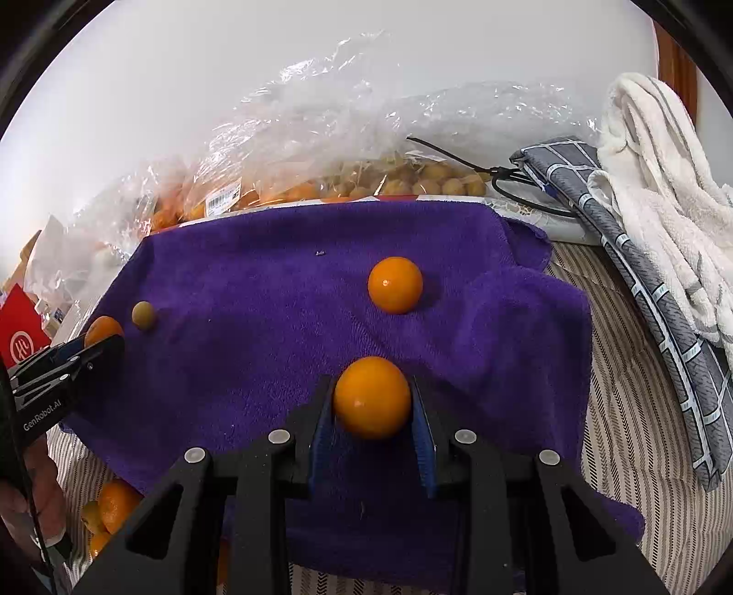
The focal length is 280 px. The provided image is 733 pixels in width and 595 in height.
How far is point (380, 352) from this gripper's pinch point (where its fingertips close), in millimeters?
22

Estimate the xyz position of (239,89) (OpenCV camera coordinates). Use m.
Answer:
(-0.163, -0.273, 0.236)

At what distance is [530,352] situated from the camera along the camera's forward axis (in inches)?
4.00

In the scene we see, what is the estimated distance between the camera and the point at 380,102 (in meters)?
0.212

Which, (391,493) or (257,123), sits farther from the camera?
(257,123)

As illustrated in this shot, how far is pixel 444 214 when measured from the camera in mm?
179

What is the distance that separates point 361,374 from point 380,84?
0.254 meters

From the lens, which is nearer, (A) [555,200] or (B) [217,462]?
(B) [217,462]

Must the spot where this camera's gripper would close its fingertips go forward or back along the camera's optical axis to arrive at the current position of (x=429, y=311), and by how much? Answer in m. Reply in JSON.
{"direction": "forward", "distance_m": 0.028}

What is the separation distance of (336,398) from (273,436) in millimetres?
34

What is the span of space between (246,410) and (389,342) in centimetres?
8.5

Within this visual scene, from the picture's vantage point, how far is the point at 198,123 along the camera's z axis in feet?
0.877

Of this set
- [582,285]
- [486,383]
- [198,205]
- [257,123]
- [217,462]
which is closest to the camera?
[217,462]

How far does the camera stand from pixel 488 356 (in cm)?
12.1

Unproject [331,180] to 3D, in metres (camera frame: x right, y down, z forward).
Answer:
(-0.039, -0.125, 0.245)

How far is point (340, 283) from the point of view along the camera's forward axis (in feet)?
0.599

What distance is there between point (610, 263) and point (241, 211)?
0.337m

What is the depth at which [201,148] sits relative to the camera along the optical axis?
29.0 cm

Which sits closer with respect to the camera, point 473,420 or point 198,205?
point 473,420

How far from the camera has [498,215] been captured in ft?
0.549

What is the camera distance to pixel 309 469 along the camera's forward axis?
6.7 centimetres

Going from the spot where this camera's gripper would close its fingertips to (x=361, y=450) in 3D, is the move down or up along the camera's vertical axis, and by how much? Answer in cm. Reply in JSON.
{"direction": "down", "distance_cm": 2.5}

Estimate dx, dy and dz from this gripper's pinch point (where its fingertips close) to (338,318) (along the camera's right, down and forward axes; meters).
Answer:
(-0.021, -0.033, 0.035)

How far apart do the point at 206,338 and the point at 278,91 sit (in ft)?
0.868

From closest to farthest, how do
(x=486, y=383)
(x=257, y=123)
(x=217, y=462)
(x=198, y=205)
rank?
(x=217, y=462), (x=486, y=383), (x=257, y=123), (x=198, y=205)

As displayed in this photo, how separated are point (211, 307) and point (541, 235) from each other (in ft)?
0.789

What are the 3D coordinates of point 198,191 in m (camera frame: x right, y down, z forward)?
(-0.198, -0.138, 0.257)
